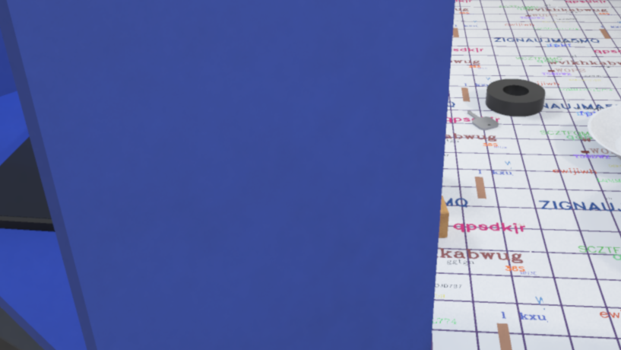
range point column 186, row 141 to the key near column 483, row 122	663 millimeters
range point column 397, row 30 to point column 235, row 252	124 millimeters
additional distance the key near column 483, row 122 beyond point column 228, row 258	573 millimeters
